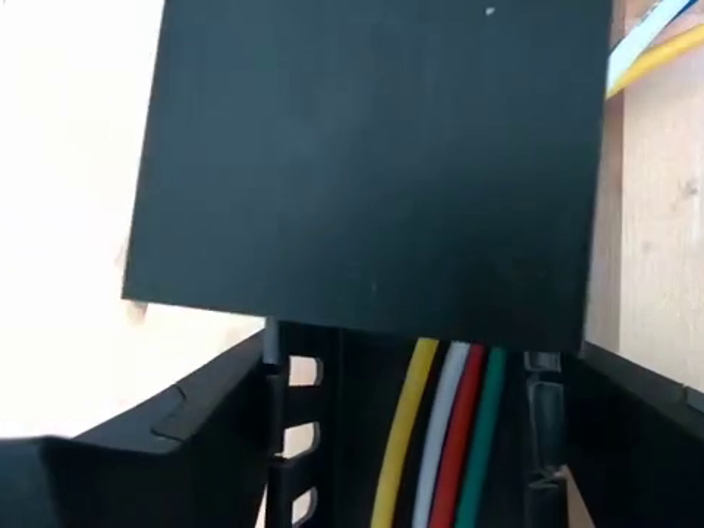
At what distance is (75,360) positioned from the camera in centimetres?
15.5

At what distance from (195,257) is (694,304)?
0.364 feet

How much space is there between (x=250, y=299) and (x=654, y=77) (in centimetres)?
12.4

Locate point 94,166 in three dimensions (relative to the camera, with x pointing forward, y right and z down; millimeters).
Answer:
(173, -92, -35)

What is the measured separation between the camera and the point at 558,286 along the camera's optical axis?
0.06 m

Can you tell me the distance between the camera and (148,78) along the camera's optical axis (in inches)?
7.00

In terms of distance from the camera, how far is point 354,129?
7.0 cm

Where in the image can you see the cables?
(440, 431)

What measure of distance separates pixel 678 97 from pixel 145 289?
13.6cm

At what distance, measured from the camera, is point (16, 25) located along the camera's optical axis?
0.671 ft

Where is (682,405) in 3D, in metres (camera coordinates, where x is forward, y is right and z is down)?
(0.066, 0.048, 0.021)

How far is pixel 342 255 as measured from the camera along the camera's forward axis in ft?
0.22

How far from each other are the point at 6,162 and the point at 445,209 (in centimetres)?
18.9

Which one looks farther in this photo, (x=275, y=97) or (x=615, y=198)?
(x=615, y=198)

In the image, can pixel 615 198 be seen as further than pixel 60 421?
No

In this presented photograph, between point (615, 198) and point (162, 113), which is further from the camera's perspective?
point (615, 198)

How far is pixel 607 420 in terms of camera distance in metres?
0.08

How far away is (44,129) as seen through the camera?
18.4 centimetres
